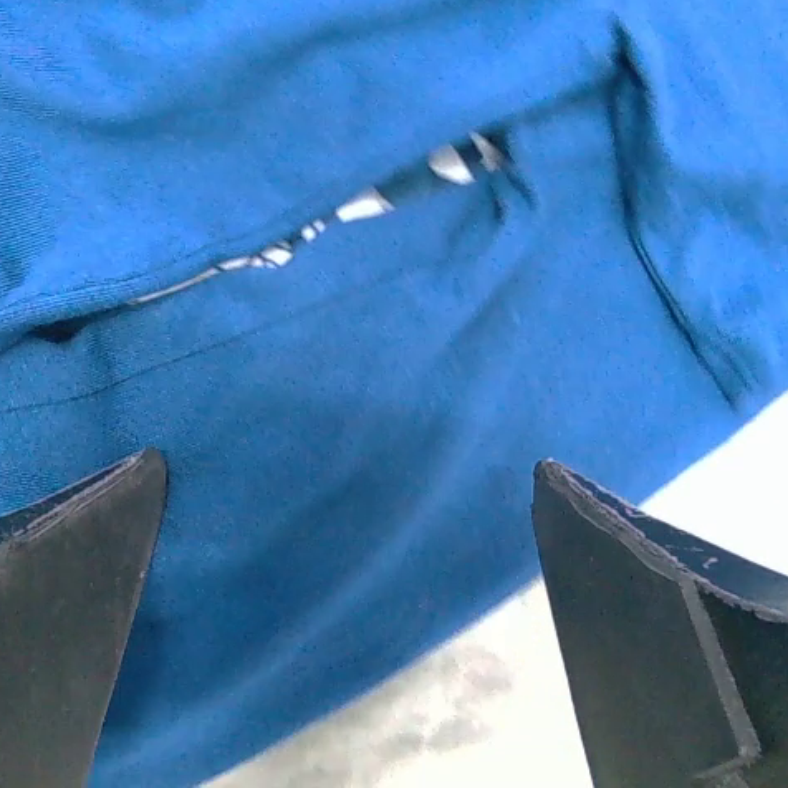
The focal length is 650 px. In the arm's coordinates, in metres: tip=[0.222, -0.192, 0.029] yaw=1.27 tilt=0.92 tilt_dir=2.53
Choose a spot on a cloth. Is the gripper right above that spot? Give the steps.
Cloth: pixel (682, 242)
Spot straight below the gripper: (325, 464)
Gap right in the picture ~ 0.106 m
Gap up in the picture ~ 0.063 m
Picture right, in the arm's axes = (cos(yaw), sin(yaw)) = (cos(1.27), sin(1.27)) = (0.296, 0.955)
Picture up, in the arm's axes = (-sin(yaw), cos(yaw)) = (-0.955, 0.296)
Move = gap right * picture right + gap up * picture up = 0.106 * (0.296, 0.955) + 0.063 * (-0.955, 0.296) = (-0.029, 0.120) m
Goal = tip + move = (0.222, -0.192) + (-0.029, 0.120) = (0.193, -0.072) m
Length of the move = sqrt((-0.029)**2 + 0.120**2) = 0.123 m
Lined up (within 0.02 m)? 0.123 >= 0.02, so no
